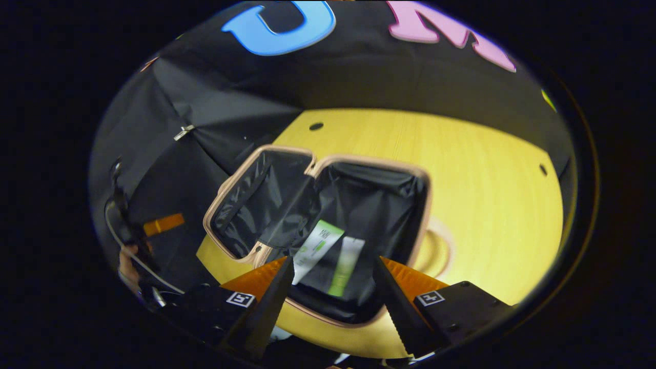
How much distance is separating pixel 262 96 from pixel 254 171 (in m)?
0.43

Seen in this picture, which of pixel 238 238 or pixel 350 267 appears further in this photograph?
pixel 238 238

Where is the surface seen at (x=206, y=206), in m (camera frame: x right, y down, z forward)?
(-0.623, 0.102, 0.659)

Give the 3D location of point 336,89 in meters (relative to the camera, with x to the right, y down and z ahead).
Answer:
(0.025, -0.381, 0.464)

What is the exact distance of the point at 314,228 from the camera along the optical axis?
0.32 metres

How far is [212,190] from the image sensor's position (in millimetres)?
612

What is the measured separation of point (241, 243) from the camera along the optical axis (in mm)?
312

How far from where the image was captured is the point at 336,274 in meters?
0.26

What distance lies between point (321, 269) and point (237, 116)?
0.72 m

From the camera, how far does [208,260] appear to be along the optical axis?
36.1 cm

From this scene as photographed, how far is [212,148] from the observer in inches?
23.21

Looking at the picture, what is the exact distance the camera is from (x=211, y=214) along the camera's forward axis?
1.053ft

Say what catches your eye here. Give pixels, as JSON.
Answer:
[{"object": "yellow wooden table", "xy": [487, 194]}]

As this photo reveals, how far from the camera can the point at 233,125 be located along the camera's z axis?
1.933 feet

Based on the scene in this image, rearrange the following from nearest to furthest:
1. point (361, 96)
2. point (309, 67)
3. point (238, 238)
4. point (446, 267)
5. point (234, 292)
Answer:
point (234, 292) → point (446, 267) → point (238, 238) → point (309, 67) → point (361, 96)

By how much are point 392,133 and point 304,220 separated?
38.5 cm

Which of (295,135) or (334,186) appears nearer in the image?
(334,186)

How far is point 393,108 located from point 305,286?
24.68 inches
